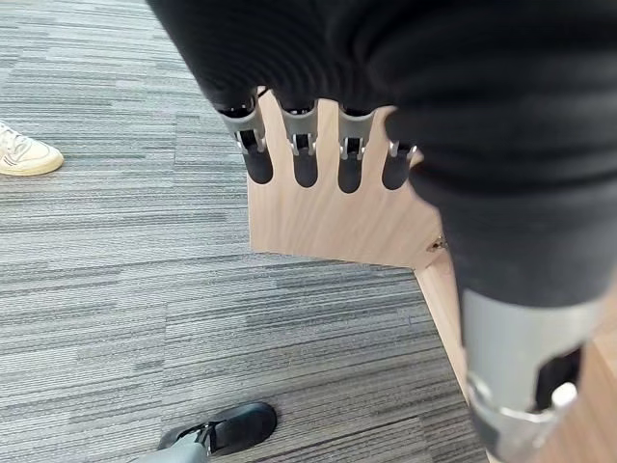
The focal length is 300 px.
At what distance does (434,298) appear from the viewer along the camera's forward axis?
63.0 cm

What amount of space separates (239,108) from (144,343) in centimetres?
51.8

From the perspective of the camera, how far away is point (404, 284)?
2.144 ft

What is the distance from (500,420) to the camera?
80mm

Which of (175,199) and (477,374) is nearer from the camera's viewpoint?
(477,374)

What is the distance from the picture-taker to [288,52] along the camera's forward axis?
6.9 centimetres

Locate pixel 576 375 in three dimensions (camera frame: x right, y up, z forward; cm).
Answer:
(6.4, -3.1, 7.4)

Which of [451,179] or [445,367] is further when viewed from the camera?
[445,367]

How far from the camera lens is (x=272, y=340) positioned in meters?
0.539

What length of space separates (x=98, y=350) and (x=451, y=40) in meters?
0.610

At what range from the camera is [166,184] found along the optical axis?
2.238ft

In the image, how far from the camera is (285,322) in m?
0.559

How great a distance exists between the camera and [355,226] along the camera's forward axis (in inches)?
20.84

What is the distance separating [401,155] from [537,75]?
10.1 cm

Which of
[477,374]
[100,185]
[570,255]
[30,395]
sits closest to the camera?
[570,255]

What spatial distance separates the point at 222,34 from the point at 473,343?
9.4 cm

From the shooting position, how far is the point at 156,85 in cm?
86.3

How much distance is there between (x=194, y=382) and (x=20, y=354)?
0.887ft

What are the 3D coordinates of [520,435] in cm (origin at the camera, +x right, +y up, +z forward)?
(5.5, -5.0, 8.1)

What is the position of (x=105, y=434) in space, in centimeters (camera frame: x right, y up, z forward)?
(-30.4, -27.0, 44.0)

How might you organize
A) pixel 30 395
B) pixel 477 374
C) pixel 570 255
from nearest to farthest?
pixel 570 255 → pixel 477 374 → pixel 30 395

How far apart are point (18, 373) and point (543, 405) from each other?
0.654m

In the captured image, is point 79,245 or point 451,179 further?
point 79,245
